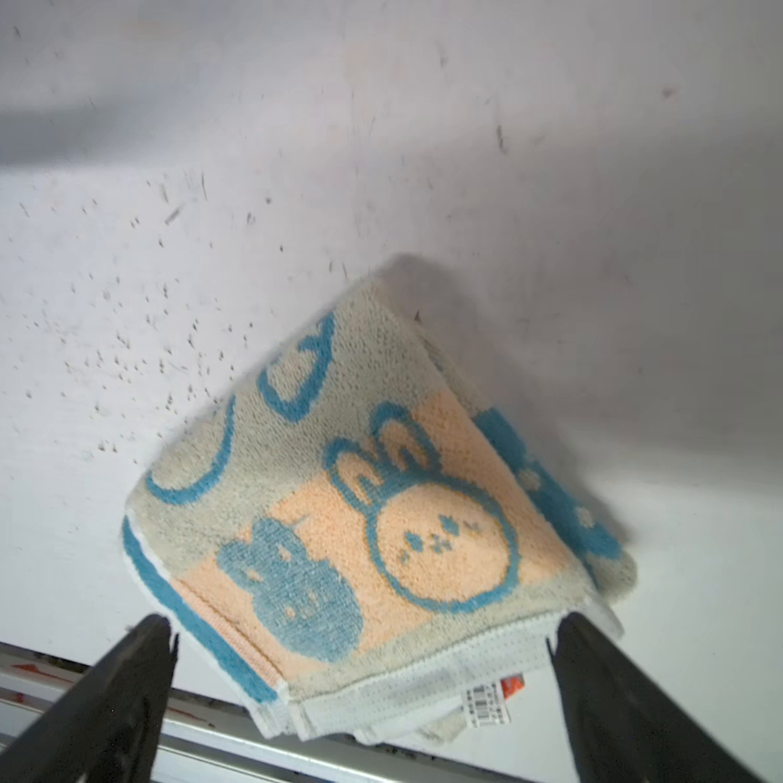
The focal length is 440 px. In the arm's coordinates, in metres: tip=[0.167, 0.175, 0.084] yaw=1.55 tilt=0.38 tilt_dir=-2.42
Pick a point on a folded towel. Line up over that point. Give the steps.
Folded towel: at (371, 515)
Where the gripper would land: (407, 524)
Error right in the picture ≈ -0.012 m
Error up in the picture ≈ 0.001 m
Picture right, in the arm's axes = (cos(yaw), sin(yaw)) = (cos(1.55), sin(1.55)) = (0.021, 1.000)
Picture up, in the arm's axes = (-sin(yaw), cos(yaw)) = (-1.000, 0.021)
Move = error right × picture right + error up × picture up = -0.012 × (0.021, 1.000) + 0.001 × (-1.000, 0.021) = (-0.001, -0.012) m
New position = tip + move = (0.167, 0.175) + (-0.001, -0.012) = (0.166, 0.163) m
Length of the move = √((-0.001)² + (-0.012)²) = 0.012 m
Lined up already (within 0.02 m)? 0.012 < 0.02, so yes
